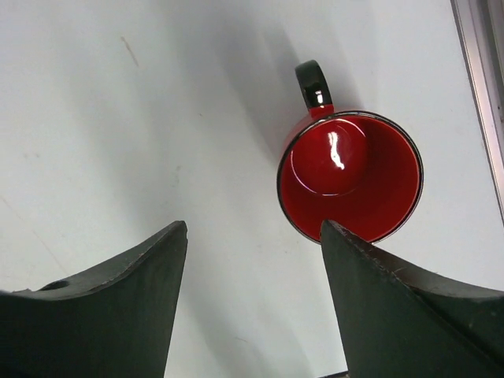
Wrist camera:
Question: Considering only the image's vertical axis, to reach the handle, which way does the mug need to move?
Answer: Up.

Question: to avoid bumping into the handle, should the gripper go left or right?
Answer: Left.

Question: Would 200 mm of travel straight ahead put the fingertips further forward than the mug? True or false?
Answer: True.

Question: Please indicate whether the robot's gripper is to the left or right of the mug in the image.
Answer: Left.

